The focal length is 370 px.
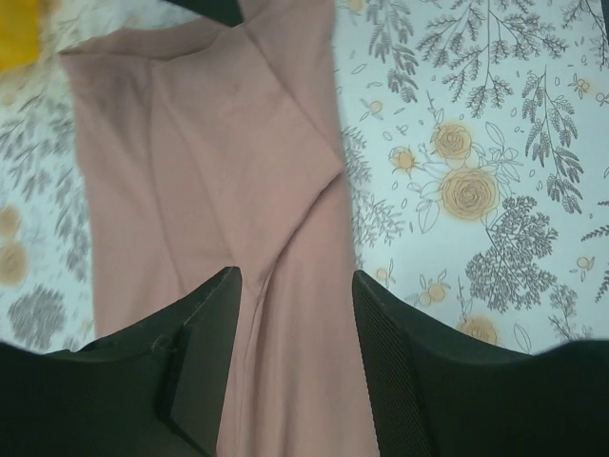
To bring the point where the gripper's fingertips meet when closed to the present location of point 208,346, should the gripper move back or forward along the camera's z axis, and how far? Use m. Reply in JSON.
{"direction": "back", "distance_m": 0.050}

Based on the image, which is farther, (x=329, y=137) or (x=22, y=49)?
(x=22, y=49)

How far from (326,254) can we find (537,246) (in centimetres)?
15.2

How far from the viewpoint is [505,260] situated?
270mm

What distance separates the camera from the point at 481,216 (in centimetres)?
27.5

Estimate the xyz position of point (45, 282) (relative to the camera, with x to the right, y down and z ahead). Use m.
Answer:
(-0.233, 0.047, 0.342)

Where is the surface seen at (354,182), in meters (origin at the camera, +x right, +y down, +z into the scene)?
(0.045, -0.039, 0.295)

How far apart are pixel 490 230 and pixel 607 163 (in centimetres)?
9.2

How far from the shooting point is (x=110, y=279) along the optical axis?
1.076ft

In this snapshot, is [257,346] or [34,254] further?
[34,254]

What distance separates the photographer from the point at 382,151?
29.2 cm

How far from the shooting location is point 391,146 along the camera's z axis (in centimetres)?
29.1

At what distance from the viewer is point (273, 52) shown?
0.312 metres

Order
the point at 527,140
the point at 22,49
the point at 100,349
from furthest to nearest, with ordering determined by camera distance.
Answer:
1. the point at 22,49
2. the point at 527,140
3. the point at 100,349

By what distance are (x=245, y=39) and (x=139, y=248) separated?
200 mm

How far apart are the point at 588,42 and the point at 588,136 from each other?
0.070 metres

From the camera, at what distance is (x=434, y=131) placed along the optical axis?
11.24 inches

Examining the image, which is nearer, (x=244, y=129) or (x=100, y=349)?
(x=100, y=349)

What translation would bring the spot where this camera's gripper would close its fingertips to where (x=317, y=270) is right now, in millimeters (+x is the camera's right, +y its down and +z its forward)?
(17, 12, 141)

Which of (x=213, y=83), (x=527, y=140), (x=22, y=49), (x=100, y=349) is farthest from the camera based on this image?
(x=22, y=49)

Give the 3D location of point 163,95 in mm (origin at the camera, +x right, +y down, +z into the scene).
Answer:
(-115, -117, 319)

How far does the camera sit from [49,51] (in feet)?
1.175

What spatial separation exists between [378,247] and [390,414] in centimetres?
20.9

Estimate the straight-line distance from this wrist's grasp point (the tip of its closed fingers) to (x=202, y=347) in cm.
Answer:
6.2

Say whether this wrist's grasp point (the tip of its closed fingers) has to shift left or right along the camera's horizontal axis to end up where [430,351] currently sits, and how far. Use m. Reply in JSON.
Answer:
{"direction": "right", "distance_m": 0.026}

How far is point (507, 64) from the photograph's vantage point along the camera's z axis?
0.914 ft

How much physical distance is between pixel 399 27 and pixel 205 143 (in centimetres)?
18.2
